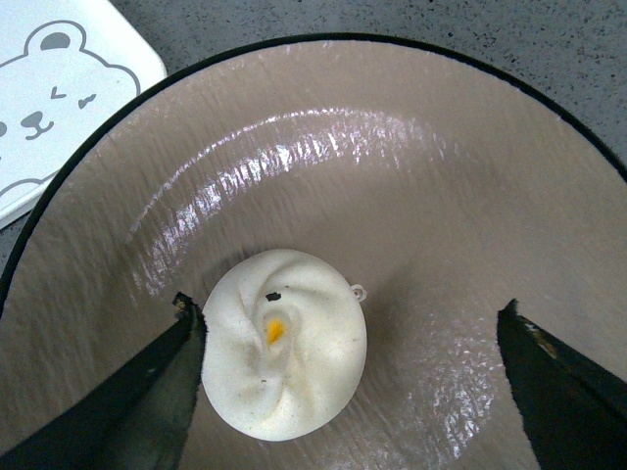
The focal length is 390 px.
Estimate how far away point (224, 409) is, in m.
0.12
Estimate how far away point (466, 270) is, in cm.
15.0
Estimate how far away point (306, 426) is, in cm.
11.5
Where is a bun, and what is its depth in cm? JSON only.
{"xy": [285, 358], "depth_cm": 11.8}
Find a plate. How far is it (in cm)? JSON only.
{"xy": [391, 175], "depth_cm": 16.1}
